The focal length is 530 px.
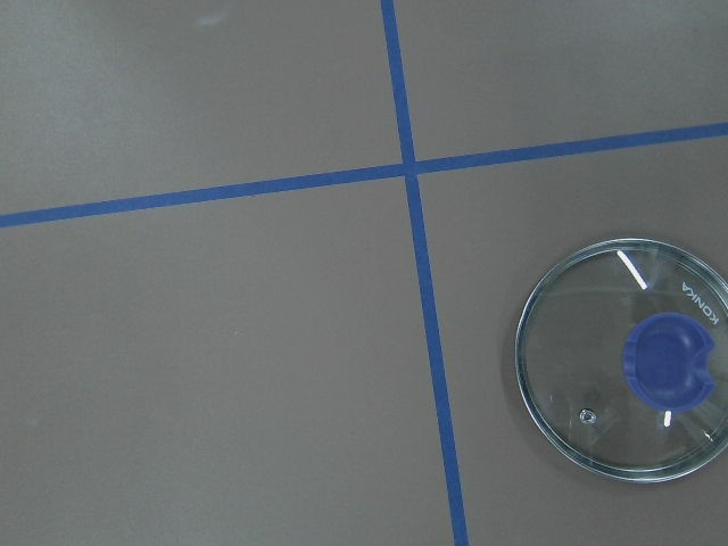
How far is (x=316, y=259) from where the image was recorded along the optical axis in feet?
1.346

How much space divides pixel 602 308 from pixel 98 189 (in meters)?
0.403

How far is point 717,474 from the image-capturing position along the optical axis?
38.8 cm

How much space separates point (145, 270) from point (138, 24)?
0.204m

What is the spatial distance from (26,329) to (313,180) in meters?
0.252

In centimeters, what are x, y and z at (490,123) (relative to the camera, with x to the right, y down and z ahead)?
(10.0, -12.0, 41.7)

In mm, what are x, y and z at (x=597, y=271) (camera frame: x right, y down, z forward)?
(178, -3, 401)

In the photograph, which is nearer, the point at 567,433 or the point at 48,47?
the point at 567,433

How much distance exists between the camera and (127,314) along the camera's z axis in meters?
0.410

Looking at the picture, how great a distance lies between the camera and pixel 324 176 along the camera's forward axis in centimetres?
41.6

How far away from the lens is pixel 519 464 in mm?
392

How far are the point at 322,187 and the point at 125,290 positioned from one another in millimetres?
174

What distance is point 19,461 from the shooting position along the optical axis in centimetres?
40.1

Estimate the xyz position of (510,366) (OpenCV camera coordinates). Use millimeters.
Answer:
(111, 69, 399)

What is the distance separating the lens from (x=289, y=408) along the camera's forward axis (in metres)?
0.400

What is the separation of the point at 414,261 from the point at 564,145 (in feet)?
0.490

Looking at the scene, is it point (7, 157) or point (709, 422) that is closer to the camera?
point (709, 422)

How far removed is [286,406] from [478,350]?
5.98 inches

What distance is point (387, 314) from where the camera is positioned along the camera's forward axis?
1.329ft

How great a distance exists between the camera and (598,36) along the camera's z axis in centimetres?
42.1

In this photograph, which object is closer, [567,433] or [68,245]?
[567,433]
